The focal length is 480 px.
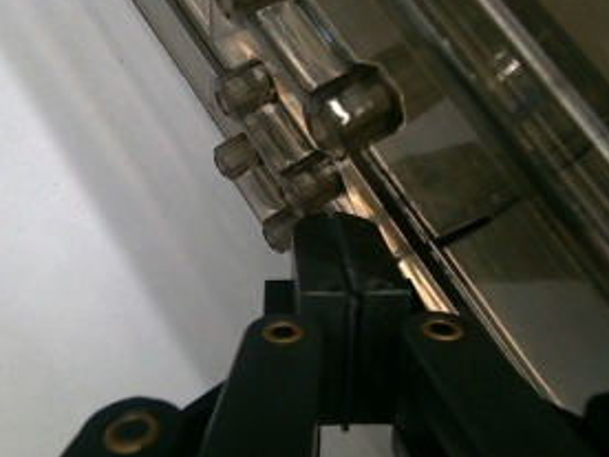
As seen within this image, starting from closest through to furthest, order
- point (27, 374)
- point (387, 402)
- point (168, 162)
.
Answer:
1. point (387, 402)
2. point (27, 374)
3. point (168, 162)

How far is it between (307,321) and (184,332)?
0.077 m

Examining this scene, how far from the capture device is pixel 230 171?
0.397 ft

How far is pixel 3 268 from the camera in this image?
0.136 metres

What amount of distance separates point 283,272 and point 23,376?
0.079 metres

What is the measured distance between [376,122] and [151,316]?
99 mm

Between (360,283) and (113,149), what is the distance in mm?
105

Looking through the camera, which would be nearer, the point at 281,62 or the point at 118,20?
the point at 281,62

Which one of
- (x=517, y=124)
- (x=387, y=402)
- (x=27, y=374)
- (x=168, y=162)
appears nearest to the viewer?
(x=517, y=124)

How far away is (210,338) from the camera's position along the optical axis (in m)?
0.141

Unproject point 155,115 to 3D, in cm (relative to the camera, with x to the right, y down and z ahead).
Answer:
(-4.9, -3.7, 15.4)

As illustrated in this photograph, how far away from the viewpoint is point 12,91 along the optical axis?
0.149m

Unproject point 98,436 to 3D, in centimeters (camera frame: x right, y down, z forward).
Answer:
(-2.4, 2.4, 5.5)

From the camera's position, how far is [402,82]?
0.066m

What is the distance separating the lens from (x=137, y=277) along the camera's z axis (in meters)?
0.142

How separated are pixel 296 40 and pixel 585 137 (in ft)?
0.134

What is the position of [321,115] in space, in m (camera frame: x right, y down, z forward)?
(0.002, -0.016, 0.067)

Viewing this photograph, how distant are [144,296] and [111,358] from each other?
1.9cm

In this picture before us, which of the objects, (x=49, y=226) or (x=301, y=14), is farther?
(x=49, y=226)

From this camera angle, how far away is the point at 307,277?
0.081 m

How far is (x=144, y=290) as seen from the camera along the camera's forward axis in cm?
14.1

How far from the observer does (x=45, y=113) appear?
0.488 feet

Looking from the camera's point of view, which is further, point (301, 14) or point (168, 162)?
point (168, 162)
